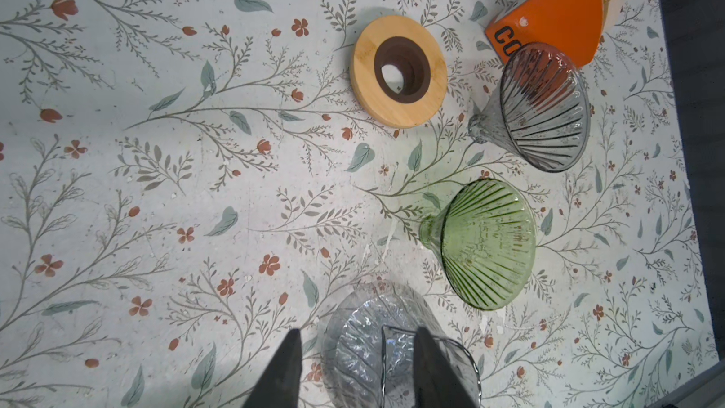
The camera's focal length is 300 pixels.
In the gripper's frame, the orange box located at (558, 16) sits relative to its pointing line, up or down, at 8.3 cm up.
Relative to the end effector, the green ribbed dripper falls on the right.
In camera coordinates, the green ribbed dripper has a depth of 28.6 cm.
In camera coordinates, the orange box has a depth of 29.7 cm.
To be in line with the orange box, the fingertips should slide 20.2 cm to the right.
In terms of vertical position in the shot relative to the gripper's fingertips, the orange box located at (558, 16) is further up.
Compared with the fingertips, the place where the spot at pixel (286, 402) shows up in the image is lower.
